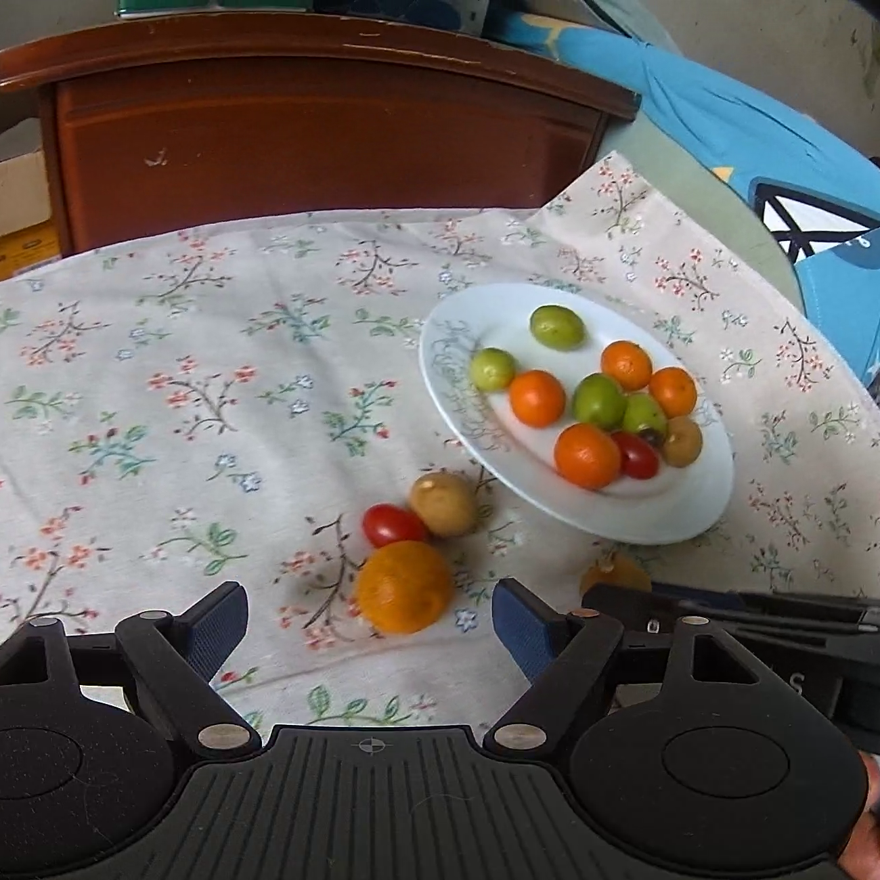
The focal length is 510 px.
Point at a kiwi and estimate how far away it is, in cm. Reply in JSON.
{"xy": [444, 504], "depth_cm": 19.6}
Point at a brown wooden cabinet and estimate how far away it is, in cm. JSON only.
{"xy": [317, 128], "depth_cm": 28.7}
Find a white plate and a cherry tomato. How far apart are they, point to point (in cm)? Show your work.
White plate: at (691, 499), depth ≈ 23.5 cm
Cherry tomato: at (394, 524), depth ≈ 19.4 cm
Difference in the image plane ≈ 16.4 cm
Depth difference = 23.5 − 19.4 = 4.1 cm
Straight-line distance = √(difference in the image plane² + depth difference²) = √(16.4² + 4.1²) = 16.9 cm
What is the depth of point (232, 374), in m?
0.25
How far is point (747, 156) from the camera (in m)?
0.26
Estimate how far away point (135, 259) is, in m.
0.29
